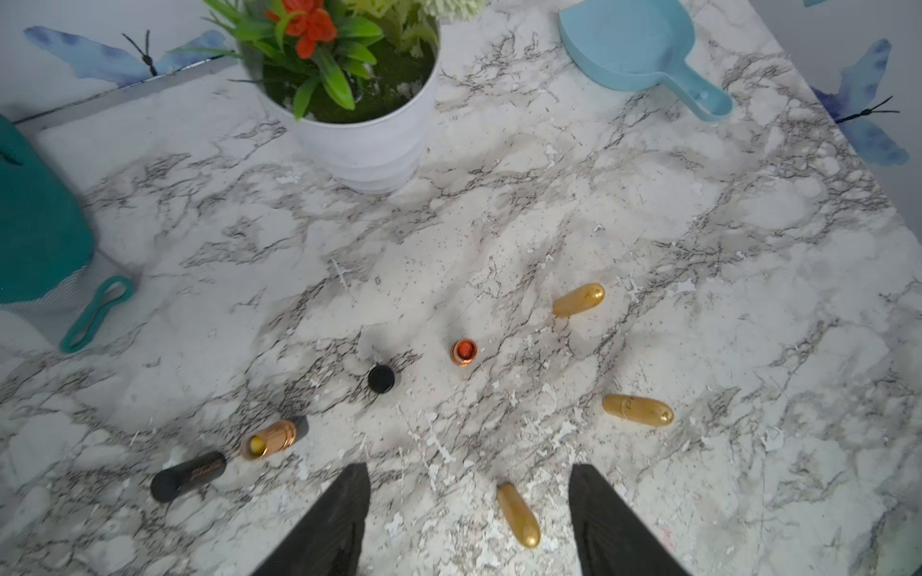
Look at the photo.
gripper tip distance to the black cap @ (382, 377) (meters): 0.15
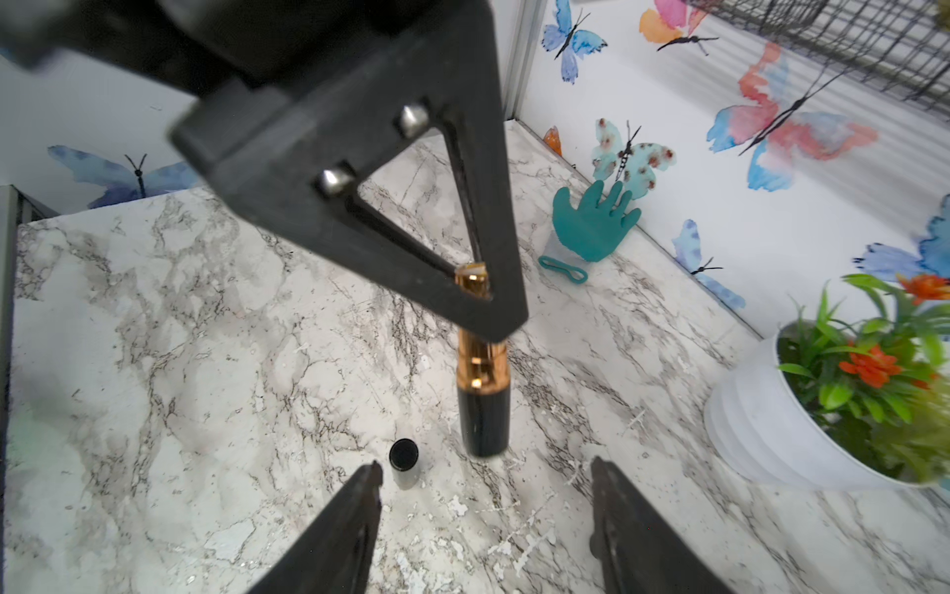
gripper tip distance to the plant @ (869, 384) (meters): 0.30
